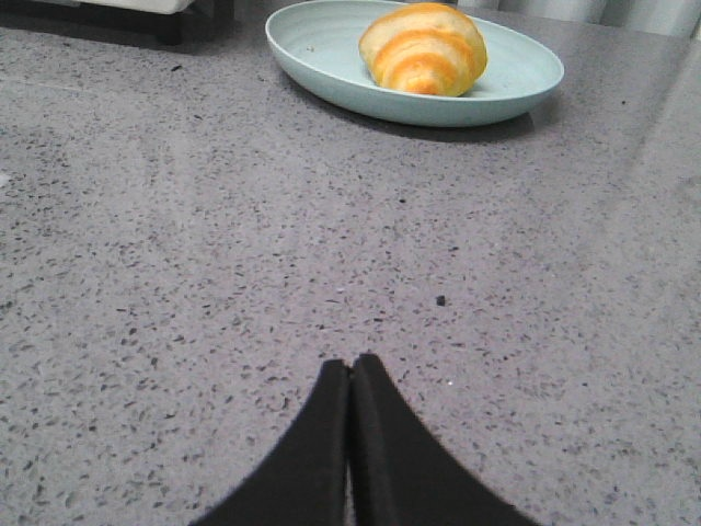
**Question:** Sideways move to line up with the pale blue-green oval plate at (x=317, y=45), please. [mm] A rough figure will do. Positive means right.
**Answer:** -24

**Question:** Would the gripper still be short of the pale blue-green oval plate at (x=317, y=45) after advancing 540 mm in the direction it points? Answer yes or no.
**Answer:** no

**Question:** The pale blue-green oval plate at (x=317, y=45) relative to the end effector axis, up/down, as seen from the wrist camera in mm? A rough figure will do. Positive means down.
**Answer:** -74

